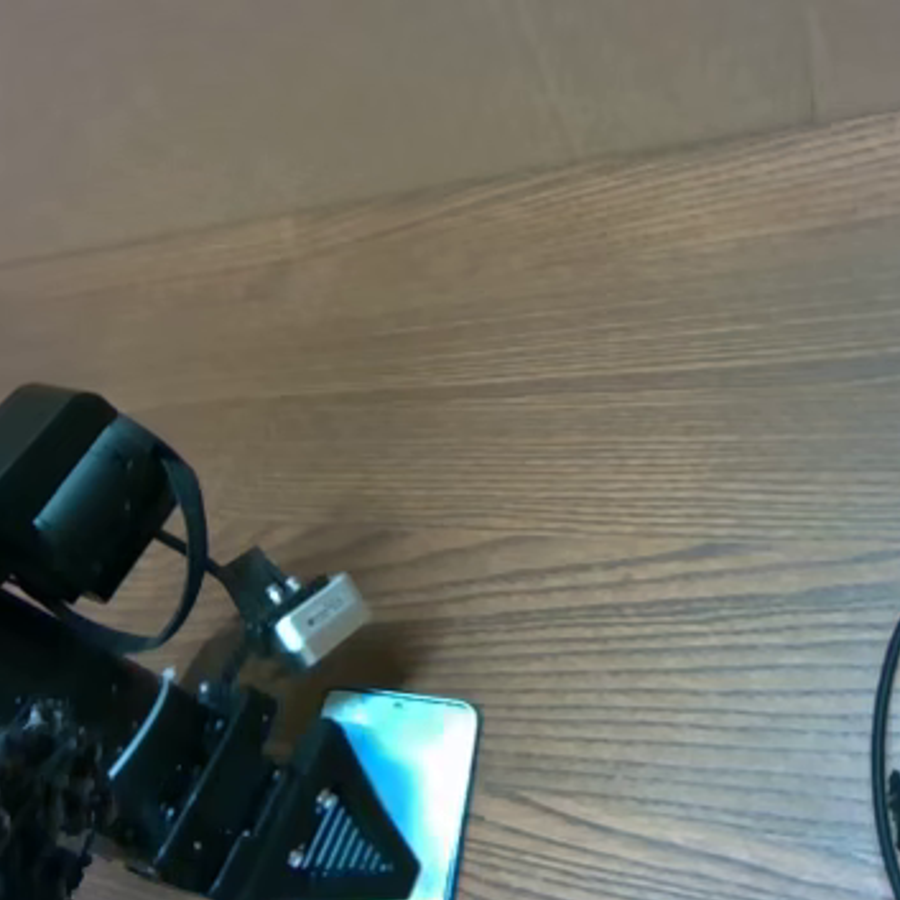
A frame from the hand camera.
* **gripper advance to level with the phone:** 22.7 cm
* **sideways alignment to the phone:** left: 5.0 cm
